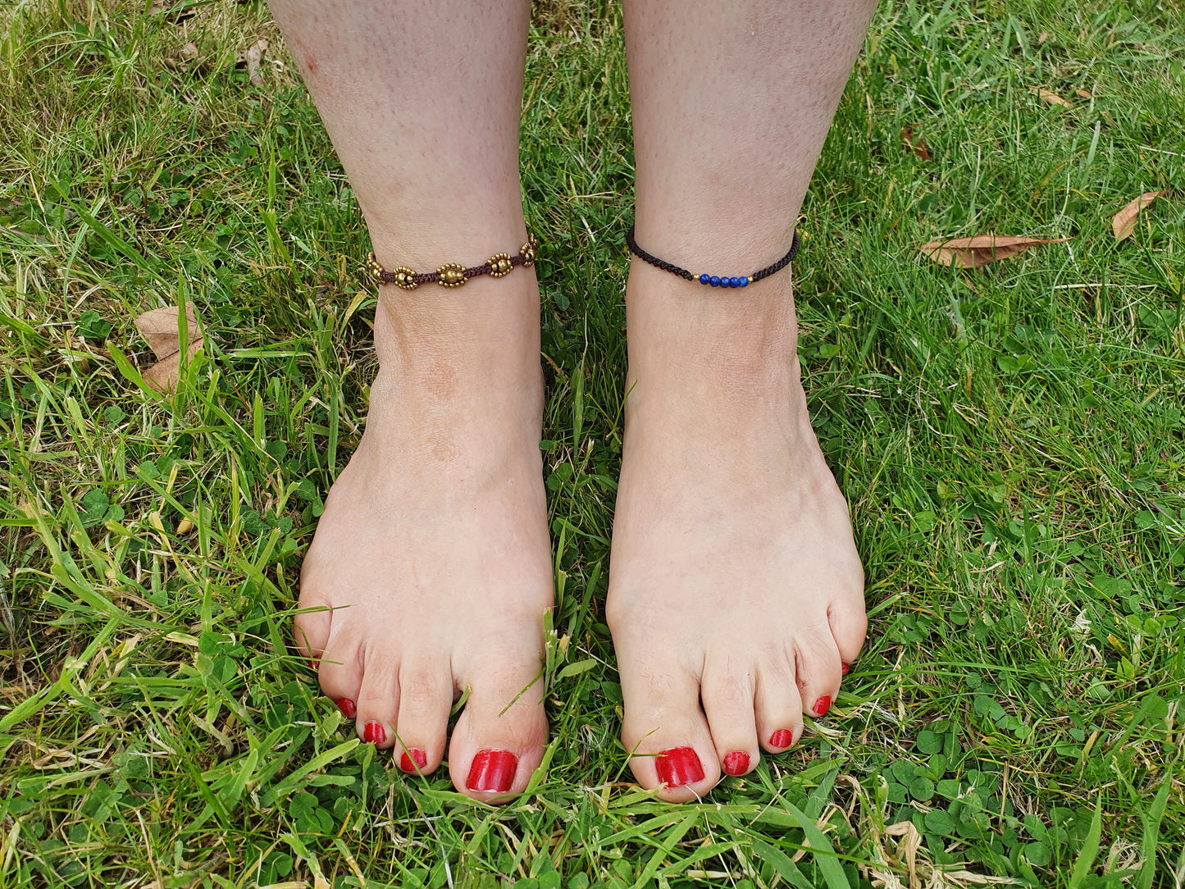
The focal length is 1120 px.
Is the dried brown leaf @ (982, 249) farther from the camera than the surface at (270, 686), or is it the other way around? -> the dried brown leaf @ (982, 249)
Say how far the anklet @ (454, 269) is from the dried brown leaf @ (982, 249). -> 266mm
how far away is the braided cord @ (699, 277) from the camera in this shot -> 408mm
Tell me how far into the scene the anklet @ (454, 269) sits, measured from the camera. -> 403mm
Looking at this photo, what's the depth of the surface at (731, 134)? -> 374mm
